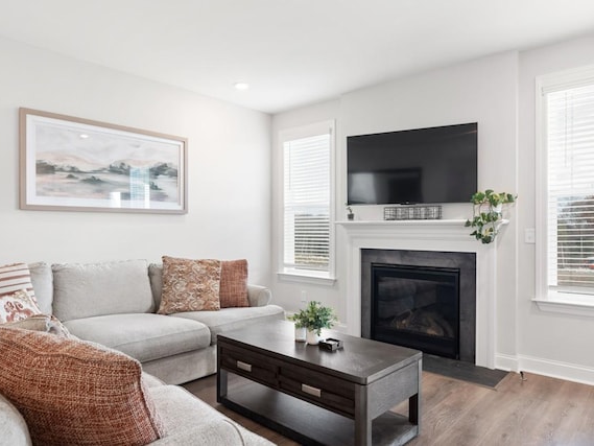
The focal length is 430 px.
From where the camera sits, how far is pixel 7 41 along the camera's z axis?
3217 mm

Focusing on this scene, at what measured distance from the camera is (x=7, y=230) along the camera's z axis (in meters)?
3.22

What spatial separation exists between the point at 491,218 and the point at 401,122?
1.29 metres

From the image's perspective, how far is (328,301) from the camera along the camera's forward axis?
4812 mm

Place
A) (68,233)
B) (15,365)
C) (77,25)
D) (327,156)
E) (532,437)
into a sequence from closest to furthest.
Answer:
(15,365) → (532,437) → (77,25) → (68,233) → (327,156)

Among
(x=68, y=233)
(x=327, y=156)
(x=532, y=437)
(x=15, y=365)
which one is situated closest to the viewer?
(x=15, y=365)

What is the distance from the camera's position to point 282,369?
2.34m

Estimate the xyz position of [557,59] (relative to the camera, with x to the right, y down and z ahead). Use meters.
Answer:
(2.04, -1.28, 3.35)

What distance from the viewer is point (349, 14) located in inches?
112

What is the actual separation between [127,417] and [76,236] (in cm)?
301

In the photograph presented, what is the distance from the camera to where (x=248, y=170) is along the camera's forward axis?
16.7 ft

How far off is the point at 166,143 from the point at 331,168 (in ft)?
5.83

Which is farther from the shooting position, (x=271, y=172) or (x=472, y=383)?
(x=271, y=172)

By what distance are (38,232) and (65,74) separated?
1323 millimetres

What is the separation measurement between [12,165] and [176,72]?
1.58 m

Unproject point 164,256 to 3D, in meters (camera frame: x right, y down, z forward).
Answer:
(-1.20, 0.30, 3.84)

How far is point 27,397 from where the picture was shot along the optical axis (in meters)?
1.00

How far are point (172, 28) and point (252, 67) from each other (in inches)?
34.7

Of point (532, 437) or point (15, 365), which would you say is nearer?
point (15, 365)

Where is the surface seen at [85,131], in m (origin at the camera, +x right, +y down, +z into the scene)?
(-1.81, -0.79, 3.62)

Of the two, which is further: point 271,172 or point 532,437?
point 271,172

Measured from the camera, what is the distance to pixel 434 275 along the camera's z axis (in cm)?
385

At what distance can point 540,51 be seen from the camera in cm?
343
